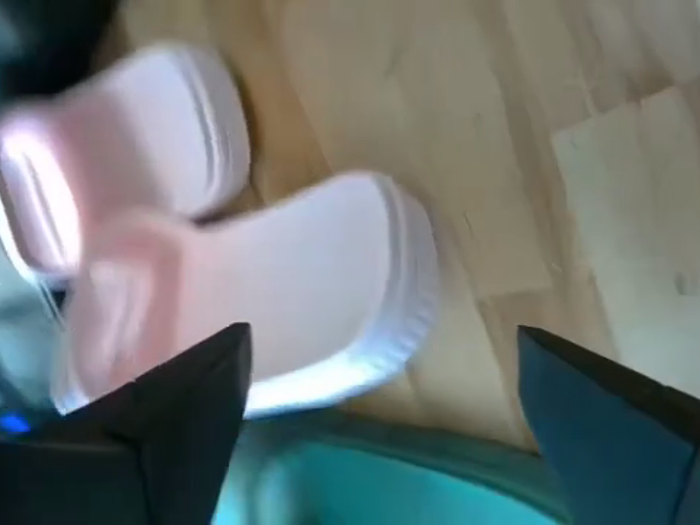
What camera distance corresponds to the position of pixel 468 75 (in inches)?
6.50

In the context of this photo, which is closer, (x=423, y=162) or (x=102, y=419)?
(x=102, y=419)

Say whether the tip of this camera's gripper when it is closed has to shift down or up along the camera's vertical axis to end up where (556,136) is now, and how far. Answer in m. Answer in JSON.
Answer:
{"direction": "up", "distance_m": 0.062}

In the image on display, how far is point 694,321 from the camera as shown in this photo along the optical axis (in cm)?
14.8

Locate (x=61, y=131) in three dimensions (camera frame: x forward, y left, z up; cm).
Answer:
(23.7, 14.6, 6.6)

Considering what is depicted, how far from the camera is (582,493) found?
0.267 feet

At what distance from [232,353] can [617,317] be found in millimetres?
135

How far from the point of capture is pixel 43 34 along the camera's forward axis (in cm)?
24.6

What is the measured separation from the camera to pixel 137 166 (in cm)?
24.0

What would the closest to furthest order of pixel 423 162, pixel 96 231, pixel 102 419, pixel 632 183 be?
pixel 102 419, pixel 632 183, pixel 423 162, pixel 96 231

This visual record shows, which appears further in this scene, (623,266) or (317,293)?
(317,293)

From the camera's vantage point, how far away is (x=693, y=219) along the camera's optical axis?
5.53 inches

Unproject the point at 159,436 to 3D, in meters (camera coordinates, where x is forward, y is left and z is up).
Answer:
(0.062, 0.025, -0.023)

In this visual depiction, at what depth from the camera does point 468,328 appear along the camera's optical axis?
0.639 feet

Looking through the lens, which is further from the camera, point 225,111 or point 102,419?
point 225,111

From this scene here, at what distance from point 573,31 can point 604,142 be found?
0.04m

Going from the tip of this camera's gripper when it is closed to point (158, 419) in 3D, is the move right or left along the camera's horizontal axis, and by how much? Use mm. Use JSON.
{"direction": "left", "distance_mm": 35}

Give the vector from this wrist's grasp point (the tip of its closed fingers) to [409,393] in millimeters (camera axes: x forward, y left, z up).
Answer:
(113, -18, -42)

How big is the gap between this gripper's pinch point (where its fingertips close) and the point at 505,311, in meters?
0.09

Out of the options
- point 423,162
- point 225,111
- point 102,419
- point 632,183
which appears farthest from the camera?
point 225,111

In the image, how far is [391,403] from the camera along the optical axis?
0.759ft

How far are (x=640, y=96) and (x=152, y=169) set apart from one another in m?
0.21

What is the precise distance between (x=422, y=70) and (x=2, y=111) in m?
0.24

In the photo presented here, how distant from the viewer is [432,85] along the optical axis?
17.3 cm

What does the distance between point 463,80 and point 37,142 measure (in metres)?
0.21

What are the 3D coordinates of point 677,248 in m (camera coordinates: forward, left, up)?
(0.145, -0.101, 0.004)

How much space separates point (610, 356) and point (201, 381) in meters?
0.15
